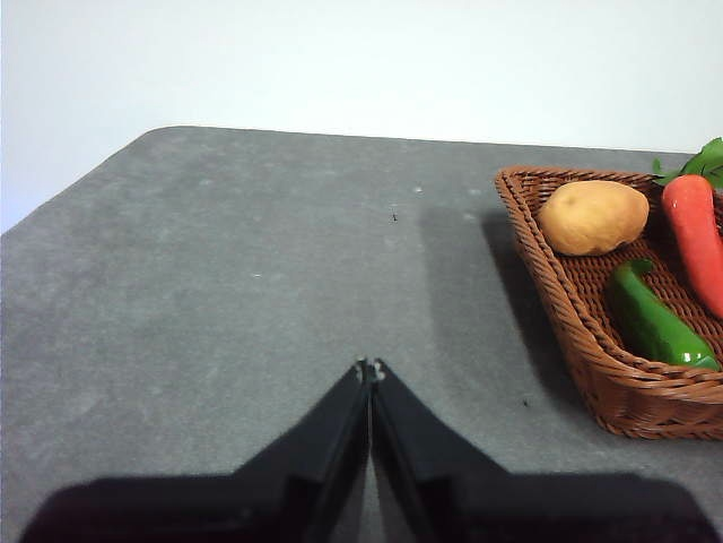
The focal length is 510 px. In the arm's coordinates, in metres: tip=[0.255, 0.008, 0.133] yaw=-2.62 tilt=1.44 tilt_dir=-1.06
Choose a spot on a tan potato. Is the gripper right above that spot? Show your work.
Tan potato: pixel (592, 215)
Going straight down, the gripper lands: below the image
Error right in the image ≈ 0.179 m
Error up in the image ≈ 0.275 m
Image right, in the arm's axes = (cos(yaw), sin(yaw)) = (cos(-2.62), sin(-2.62)) = (-0.867, -0.498)
Image up, in the arm's axes = (-sin(yaw), cos(yaw)) = (0.498, -0.867)
Move = error right × image right + error up × image up = 0.179 × (-0.867, -0.498) + 0.275 × (0.498, -0.867) = (-0.018, -0.328) m
New position = tip + move = (0.255, 0.008) + (-0.018, -0.328) = (0.237, -0.320) m
Length of the move = √((-0.018)² + (-0.328)²) = 0.328 m
Lined up (within 0.02 m)? 0.328 ≥ 0.02, so no
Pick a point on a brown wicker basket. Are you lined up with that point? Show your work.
Brown wicker basket: pixel (634, 391)
Going straight down, the gripper lands: below the image
Error right in the image ≈ 0.128 m
Error up in the image ≈ 0.082 m
Image right, in the arm's axes = (cos(yaw), sin(yaw)) = (cos(-2.62), sin(-2.62)) = (-0.867, -0.498)
Image up, in the arm's axes = (-sin(yaw), cos(yaw)) = (0.498, -0.867)
Move = error right × image right + error up × image up = 0.128 × (-0.867, -0.498) + 0.082 × (0.498, -0.867) = (-0.070, -0.135) m
New position = tip + move = (0.255, 0.008) + (-0.070, -0.135) = (0.185, -0.127) m
Length of the move = √((-0.070)² + (-0.135)²) = 0.152 m
Lined up (within 0.02 m)? 0.152 ≥ 0.02, so no
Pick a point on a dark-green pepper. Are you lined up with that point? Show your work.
Dark-green pepper: pixel (652, 319)
Going straight down, the gripper lands: below the image
Error right in the image ≈ 0.177 m
Error up in the image ≈ 0.159 m
Image right, in the arm's axes = (cos(yaw), sin(yaw)) = (cos(-2.62), sin(-2.62)) = (-0.867, -0.498)
Image up, in the arm's axes = (-sin(yaw), cos(yaw)) = (0.498, -0.867)
Move = error right × image right + error up × image up = 0.177 × (-0.867, -0.498) + 0.159 × (0.498, -0.867) = (-0.074, -0.226) m
New position = tip + move = (0.255, 0.008) + (-0.074, -0.226) = (0.181, -0.218) m
Length of the move = √((-0.074)² + (-0.226)²) = 0.238 m
Lined up (within 0.02 m)? 0.238 ≥ 0.02, so no
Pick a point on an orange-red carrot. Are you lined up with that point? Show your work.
Orange-red carrot: pixel (698, 239)
Going straight down, the gripper lands: below the image
Error right in the image ≈ 0.255 m
Error up in the image ≈ 0.256 m
Image right, in the arm's axes = (cos(yaw), sin(yaw)) = (cos(-2.62), sin(-2.62)) = (-0.867, -0.498)
Image up, in the arm's axes = (-sin(yaw), cos(yaw)) = (0.498, -0.867)
Move = error right × image right + error up × image up = 0.255 × (-0.867, -0.498) + 0.256 × (0.498, -0.867) = (-0.094, -0.349) m
New position = tip + move = (0.255, 0.008) + (-0.094, -0.349) = (0.161, -0.341) m
Length of the move = √((-0.094)² + (-0.349)²) = 0.361 m
Lined up (within 0.02 m)? 0.361 ≥ 0.02, so no
